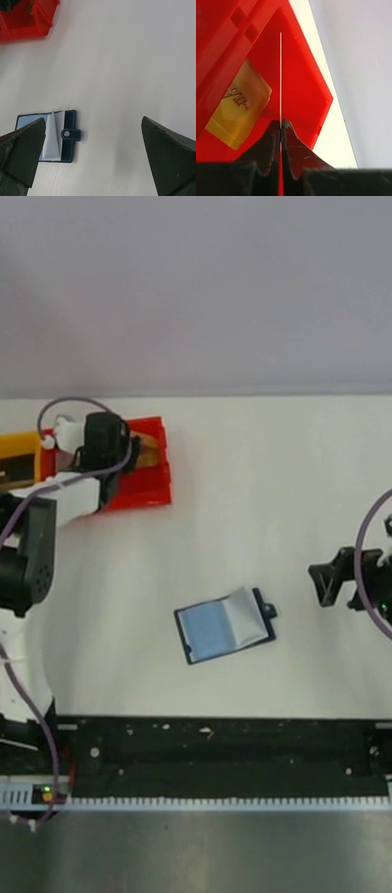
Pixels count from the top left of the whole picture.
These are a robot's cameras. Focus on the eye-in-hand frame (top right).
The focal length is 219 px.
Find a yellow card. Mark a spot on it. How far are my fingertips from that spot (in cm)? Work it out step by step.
Where the fingertips would meet: at (281, 125), depth ~ 14.9 cm
Yellow card: at (238, 105), depth ~ 18.3 cm
Ahead = object depth - fingertip depth = 18.3 - 14.9 = 3.4 cm
Right of the fingertips ~ -3.6 cm
Down from the fingertips ~ -1.3 cm
Distance = sqrt(ahead**2 + right**2 + down**2) = sqrt(3.4**2 + (-3.6)**2 + (-1.3)**2) = 5.1 cm
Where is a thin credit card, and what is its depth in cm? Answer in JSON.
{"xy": [281, 74], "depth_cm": 17.6}
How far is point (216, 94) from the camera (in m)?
0.092
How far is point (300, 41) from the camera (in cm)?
13.9
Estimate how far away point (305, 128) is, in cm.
18.7
